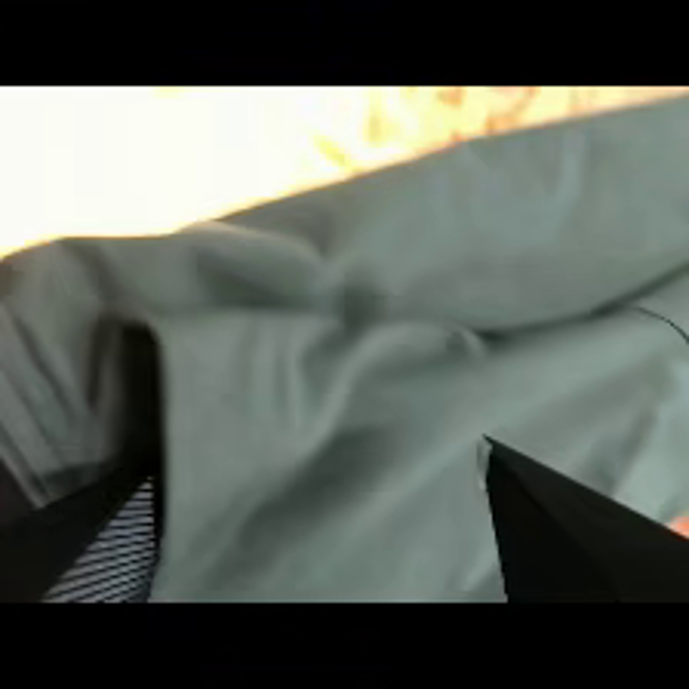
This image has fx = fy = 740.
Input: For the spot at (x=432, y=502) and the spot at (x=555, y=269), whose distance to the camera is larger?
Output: the spot at (x=555, y=269)
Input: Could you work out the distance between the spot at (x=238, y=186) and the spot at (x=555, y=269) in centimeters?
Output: 11.1 centimeters
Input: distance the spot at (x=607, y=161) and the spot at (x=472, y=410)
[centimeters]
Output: 10.3 centimeters
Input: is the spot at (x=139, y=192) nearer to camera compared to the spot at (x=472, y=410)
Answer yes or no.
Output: yes
